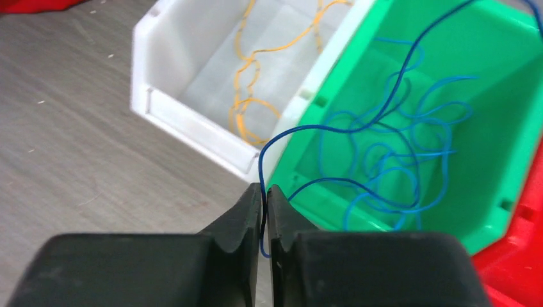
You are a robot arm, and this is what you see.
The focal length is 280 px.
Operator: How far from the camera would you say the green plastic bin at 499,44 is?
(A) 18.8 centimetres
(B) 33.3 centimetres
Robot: A
